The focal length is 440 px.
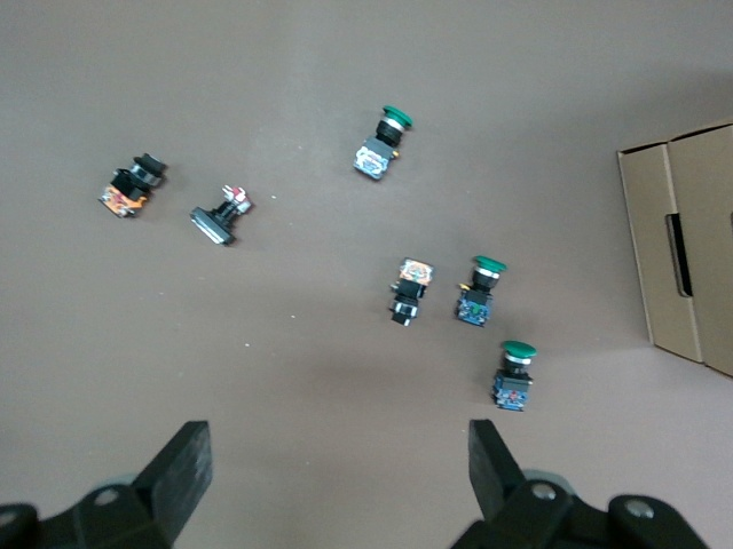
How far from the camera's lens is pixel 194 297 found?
0.539 metres

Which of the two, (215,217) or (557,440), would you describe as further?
(557,440)

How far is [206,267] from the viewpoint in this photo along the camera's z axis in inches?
21.05

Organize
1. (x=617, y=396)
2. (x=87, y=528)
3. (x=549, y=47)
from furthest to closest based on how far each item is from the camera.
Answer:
(x=617, y=396), (x=549, y=47), (x=87, y=528)

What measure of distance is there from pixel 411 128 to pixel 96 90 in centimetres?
37.1

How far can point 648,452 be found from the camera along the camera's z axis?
0.555 meters

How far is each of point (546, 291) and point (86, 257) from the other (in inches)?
22.05

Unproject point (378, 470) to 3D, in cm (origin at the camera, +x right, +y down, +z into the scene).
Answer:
(1.2, 24.8, 56.2)

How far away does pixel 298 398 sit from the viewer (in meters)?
0.552

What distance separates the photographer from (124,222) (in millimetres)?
530

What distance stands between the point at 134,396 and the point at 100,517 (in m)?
0.521

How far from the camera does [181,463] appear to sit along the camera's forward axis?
0.127m

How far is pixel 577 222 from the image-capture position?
20.66 inches

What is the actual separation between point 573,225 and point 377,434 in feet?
1.146

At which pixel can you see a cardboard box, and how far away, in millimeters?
(685, 257), 447 millimeters

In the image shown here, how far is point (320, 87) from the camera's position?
511 millimetres

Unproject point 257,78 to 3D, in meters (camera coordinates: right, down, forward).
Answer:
(-0.130, -0.230, 0.510)

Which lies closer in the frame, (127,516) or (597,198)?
(127,516)
